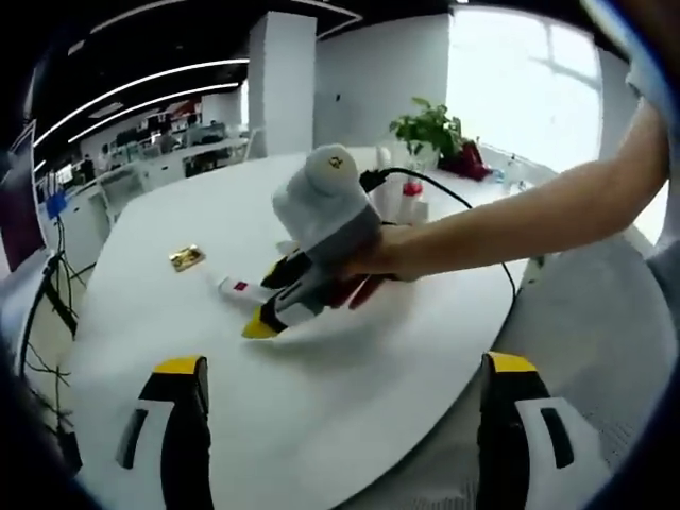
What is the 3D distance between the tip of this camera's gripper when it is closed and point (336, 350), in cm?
11.5

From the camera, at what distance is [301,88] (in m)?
2.319

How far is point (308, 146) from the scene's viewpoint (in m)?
2.915

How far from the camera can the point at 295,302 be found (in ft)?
0.609

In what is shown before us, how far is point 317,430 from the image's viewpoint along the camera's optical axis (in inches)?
5.99

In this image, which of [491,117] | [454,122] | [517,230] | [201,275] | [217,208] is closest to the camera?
[517,230]

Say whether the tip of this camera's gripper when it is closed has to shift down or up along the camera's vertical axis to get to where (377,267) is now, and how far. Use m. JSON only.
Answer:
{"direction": "up", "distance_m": 0.041}

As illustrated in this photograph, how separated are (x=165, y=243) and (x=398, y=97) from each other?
2874mm

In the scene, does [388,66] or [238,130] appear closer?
[388,66]

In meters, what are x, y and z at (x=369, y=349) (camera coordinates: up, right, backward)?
(-0.102, 0.027, -0.229)

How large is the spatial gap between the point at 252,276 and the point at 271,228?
147mm

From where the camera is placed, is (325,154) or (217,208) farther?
(217,208)

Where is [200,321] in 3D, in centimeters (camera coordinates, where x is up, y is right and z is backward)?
(-8.6, -18.6, -23.9)

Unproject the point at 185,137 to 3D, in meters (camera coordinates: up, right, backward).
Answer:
(1.801, -2.437, -2.457)

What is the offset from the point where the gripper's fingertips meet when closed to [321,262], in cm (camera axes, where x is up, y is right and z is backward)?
(4.4, -1.6, -5.9)

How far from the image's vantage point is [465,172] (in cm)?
93.7

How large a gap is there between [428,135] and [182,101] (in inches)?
236.31

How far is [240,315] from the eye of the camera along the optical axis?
0.256 meters

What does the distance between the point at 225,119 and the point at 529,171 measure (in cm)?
630.0

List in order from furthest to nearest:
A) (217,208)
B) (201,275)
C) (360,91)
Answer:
(360,91)
(217,208)
(201,275)

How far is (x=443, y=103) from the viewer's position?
1900mm

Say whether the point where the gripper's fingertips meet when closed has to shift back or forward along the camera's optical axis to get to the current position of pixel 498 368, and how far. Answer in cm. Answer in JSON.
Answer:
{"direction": "back", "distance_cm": 5.0}

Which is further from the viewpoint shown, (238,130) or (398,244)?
(238,130)

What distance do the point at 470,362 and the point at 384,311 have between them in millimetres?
126

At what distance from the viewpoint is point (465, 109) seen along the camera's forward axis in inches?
69.39

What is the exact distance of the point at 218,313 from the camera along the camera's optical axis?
25.3 centimetres

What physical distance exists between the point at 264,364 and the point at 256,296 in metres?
0.082
